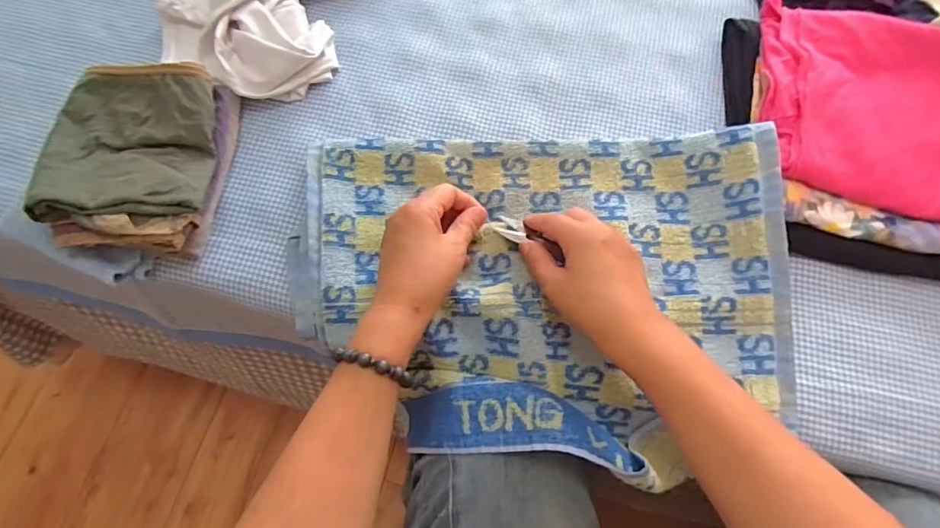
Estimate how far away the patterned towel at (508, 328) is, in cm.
41.5
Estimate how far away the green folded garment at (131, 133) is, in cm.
40.7
